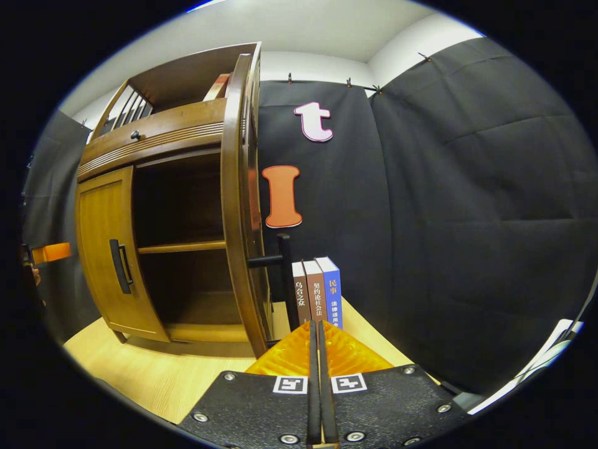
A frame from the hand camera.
Guess how far the spot at (398, 88) is from the lens. Use a full sentence.
The spot at (398, 88) is at a depth of 78.6 cm.

Quick sanity check: the spot at (395, 290) more than 60 cm out from the camera? Yes or no?
Yes.

depth of the spot at (164, 159)
Use a full sentence.
The spot at (164, 159) is at a depth of 37.4 cm.

Can you tell how far the spot at (448, 254) is from the camera? Use a full sentence.
From the lens, the spot at (448, 254) is about 63.8 cm away.

Say which is more distant from the camera: the spot at (358, 113) or the spot at (166, 328). Use a full sentence.
Of the spot at (358, 113) and the spot at (166, 328), the one sitting further away is the spot at (358, 113).

How far does the spot at (166, 328) sit from the spot at (287, 105)? Use a full sentence.
The vector from the spot at (287, 105) to the spot at (166, 328) has a length of 129.5 cm.

How much distance separates the camera from the spot at (287, 105)? Use a full sentence.
From where the picture was taken, the spot at (287, 105) is about 96.9 cm away.

Let me check the distance from the spot at (448, 254) to the spot at (358, 113). Use a full sentence.
distance from the spot at (448, 254) to the spot at (358, 113) is roughly 101.7 cm

